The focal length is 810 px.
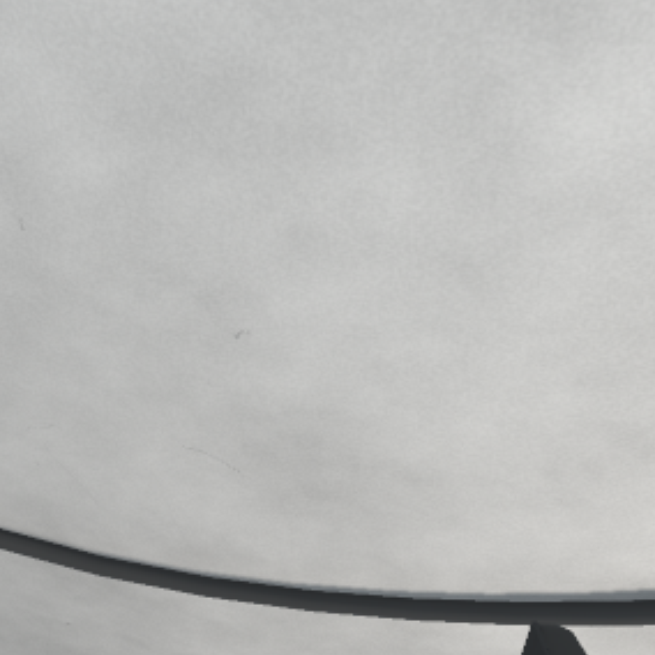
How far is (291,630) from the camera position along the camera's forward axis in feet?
0.90

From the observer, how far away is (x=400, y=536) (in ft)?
0.70

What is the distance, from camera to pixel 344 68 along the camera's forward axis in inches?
4.75

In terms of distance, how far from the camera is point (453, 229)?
0.14 metres

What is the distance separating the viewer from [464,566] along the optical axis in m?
0.22

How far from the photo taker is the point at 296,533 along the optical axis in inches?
8.73

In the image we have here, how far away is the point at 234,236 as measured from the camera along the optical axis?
146 millimetres
